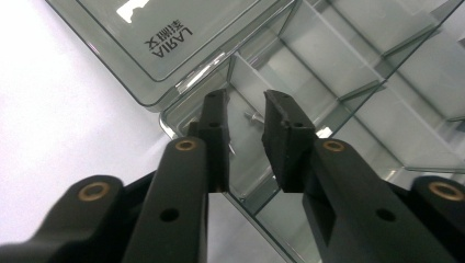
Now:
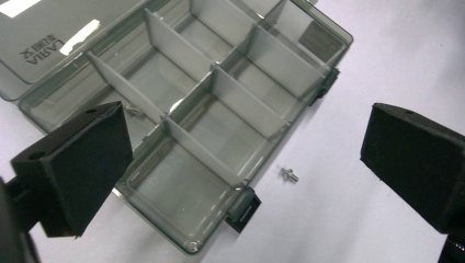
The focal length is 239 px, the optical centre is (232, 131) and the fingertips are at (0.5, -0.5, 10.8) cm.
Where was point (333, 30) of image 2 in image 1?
out of view
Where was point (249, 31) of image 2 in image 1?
[419, 32]
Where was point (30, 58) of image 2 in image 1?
[155, 49]
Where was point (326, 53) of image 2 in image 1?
out of view
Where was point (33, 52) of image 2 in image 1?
[158, 41]
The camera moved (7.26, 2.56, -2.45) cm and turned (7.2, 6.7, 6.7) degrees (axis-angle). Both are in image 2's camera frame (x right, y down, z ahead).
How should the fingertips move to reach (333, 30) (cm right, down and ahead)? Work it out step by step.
Same point in image 1: out of view, so can't triangulate
Depth by eye ≈ 19.2 cm
Right of the camera = (x − centre x) × depth ÷ focal length = (333 − 232) × 19.2 ÷ 239 = 8.1 cm
Down from the camera = (y − centre y) × depth ÷ focal length = (30 − 131) × 19.2 ÷ 239 = -8.1 cm
From the fingertips = (right, down, depth) − fingertips = (8.1, -8.1, 19.2) − (0.5, -0.5, 10.8) = (7.6, -7.6, 8.4) cm
If I closed now, would that point be between the fingertips? no
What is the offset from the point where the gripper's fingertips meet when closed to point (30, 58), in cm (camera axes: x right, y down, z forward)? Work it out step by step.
Same point in image 1: (155, 49)
Lens distortion: small
With the camera's turn undone = (155, 49) rotated by (-7.2, -6.7, -6.7) degrees = (118, 89)
Parallax in x = 118 − 30 = 88 px
Pixels from centre = 118 − 232 = -114 px
Depth = (focal length × move right − pixels from centre × move ahead) ÷ parallax = (239 × 7.26 − (-114) × (-2.45)) ÷ 88 = (1735.14 − 279.3) ÷ 88 = 1455.84 ÷ 88 = 16.5 cm
Right of the camera ≈ -14.1 cm
Down from the camera ≈ -5.1 cm
From the fingertips = (right, down, depth) − fingertips = (-14.1, -5.1, 16.5) − (0.5, -0.5, 10.8) = (-14.6, -4.6, 5.7) cm
If I closed now, would that point be between the fingertips? no
